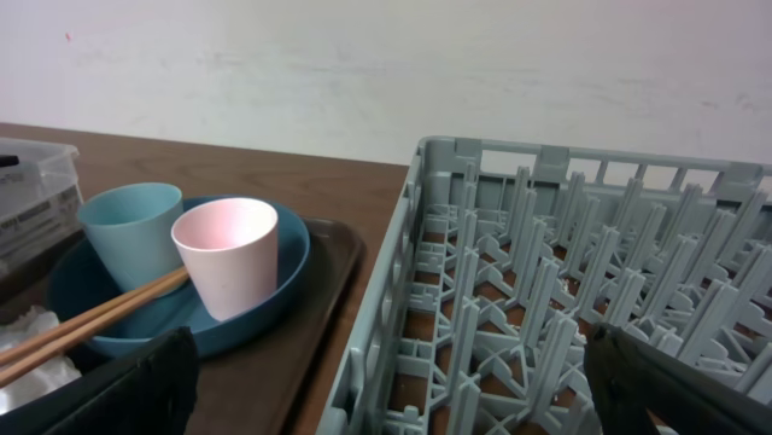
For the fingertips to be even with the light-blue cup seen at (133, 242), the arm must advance 19 centimetres.
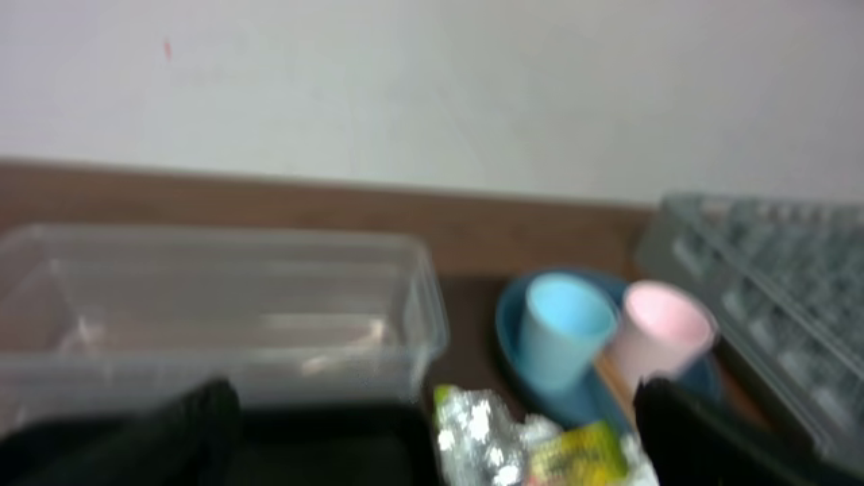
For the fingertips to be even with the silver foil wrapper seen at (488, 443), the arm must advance 16 centimetres.
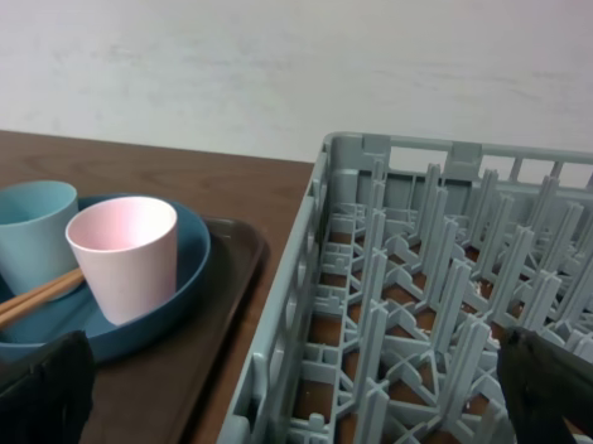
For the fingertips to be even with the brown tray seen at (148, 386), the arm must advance 13 centimetres.
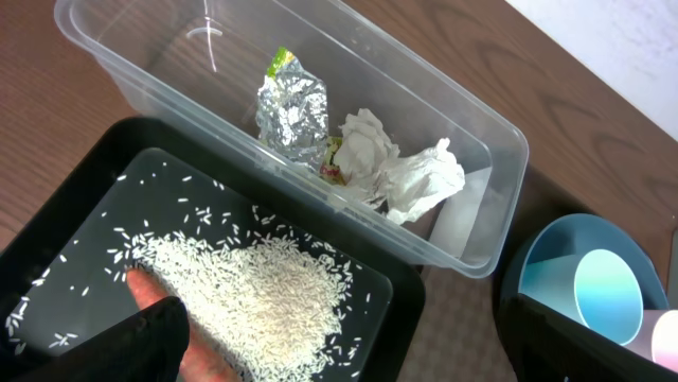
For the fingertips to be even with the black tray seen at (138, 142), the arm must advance 18 centimetres.
